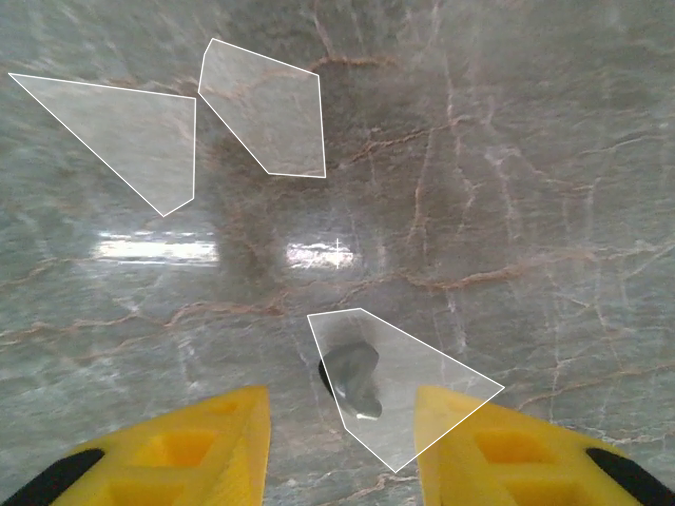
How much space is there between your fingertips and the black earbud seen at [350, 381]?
approximately 0.016 m
